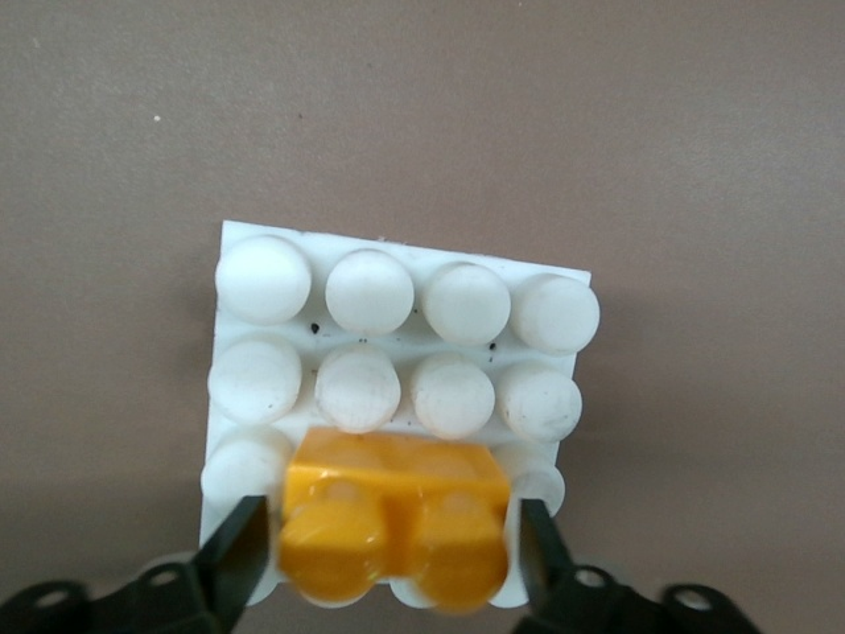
Operator question: how far should I jog the arm left/right and up/down to center on the yellow block? Give it in centimeters. Answer in JSON. Use signs: + is left and down.
Answer: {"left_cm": 0.3, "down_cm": -1.4}
